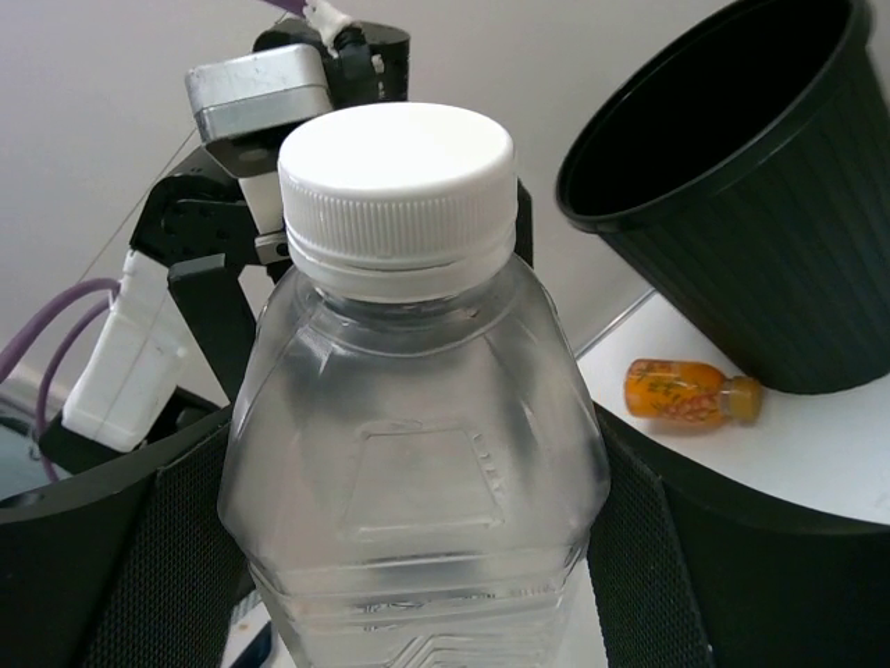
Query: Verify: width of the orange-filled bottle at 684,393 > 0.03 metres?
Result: Yes.
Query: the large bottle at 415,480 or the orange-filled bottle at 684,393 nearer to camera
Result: The large bottle.
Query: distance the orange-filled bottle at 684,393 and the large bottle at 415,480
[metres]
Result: 0.485 metres.
